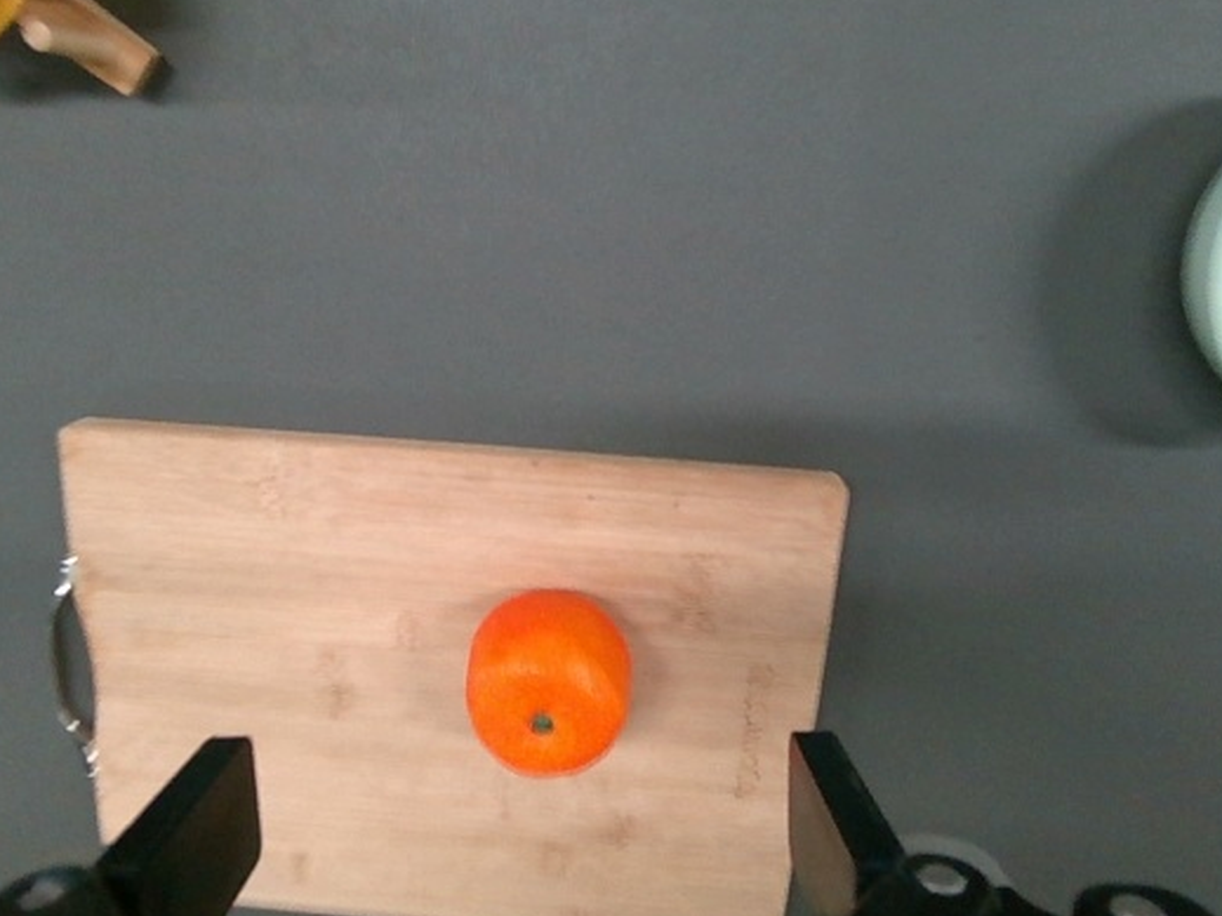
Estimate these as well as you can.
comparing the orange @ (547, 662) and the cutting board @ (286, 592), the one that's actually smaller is the orange.
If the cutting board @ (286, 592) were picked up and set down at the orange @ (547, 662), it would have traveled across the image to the right.
